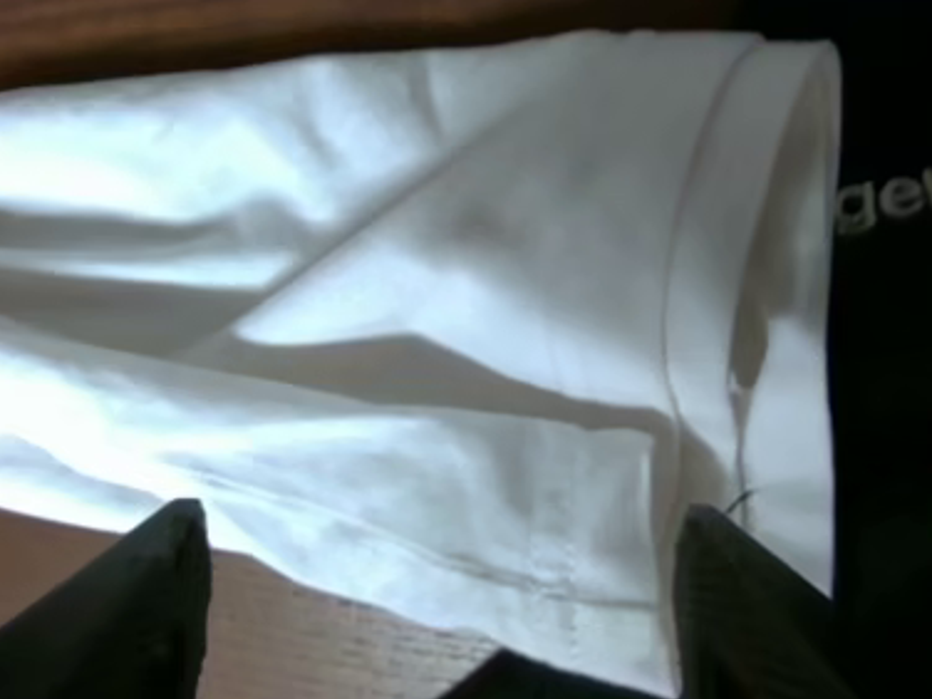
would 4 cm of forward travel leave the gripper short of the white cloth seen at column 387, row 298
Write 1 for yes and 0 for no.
1
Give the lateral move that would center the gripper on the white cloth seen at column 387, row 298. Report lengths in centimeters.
Left by 1.1 cm
